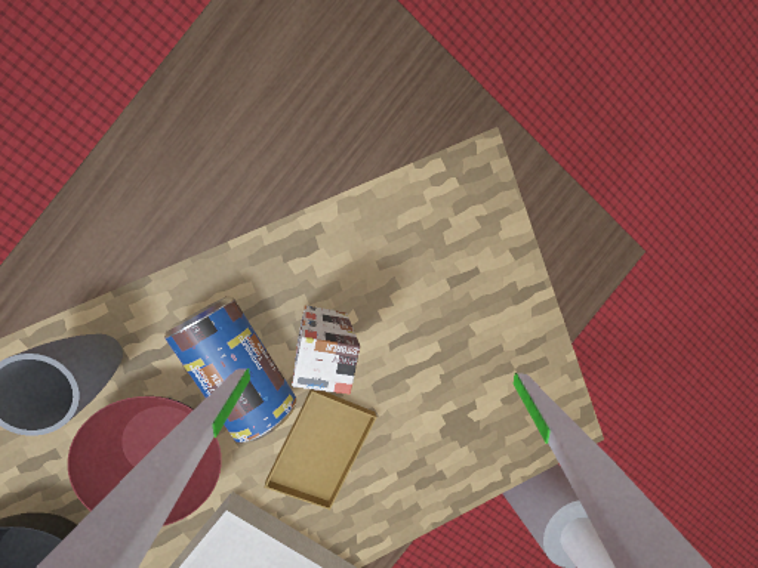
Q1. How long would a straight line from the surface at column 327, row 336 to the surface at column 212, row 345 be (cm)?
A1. around 10.5 centimeters

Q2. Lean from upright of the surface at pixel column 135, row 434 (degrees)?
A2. around 90 deg

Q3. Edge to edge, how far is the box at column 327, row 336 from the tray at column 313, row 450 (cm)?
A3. around 4.6 centimeters

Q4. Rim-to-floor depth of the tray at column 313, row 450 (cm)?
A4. around 1.1 centimeters

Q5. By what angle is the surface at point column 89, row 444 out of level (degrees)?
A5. around 57 deg

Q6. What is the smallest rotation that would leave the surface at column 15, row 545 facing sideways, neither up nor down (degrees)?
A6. around 90 deg

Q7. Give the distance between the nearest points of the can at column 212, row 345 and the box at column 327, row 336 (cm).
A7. around 2.4 centimeters

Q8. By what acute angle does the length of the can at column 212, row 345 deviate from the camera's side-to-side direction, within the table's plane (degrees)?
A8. around 62 deg

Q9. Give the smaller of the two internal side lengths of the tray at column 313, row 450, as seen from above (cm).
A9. around 7.1 centimeters

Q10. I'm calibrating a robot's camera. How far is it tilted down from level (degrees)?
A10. around 78 deg

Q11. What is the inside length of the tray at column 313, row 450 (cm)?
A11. around 11.0 centimeters

